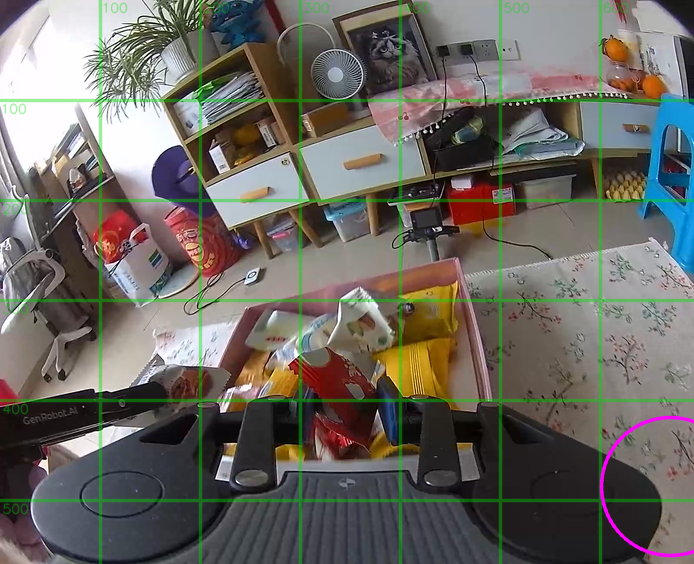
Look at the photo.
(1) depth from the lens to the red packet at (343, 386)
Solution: Somewhere near 0.120 m.
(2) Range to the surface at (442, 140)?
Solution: The surface at (442, 140) sits about 0.837 m away.
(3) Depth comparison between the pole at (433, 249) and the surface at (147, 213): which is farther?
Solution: Farther: the surface at (147, 213)
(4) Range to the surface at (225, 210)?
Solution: Depth: 1.113 m.
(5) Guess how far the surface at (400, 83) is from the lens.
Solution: 0.941 m or so.
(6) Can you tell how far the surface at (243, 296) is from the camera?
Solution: It's roughly 1.161 m from the lens.
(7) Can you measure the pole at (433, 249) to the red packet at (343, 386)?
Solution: Around 0.813 m, point to point.
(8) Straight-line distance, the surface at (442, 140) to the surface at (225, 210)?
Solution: I'd say 0.799 m.
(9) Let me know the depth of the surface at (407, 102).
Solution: Roughly 0.808 m from the viewpoint.
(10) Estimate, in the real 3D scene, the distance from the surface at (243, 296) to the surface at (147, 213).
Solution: I'd say 0.939 m.
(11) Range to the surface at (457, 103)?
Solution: About 0.761 m from the camera.
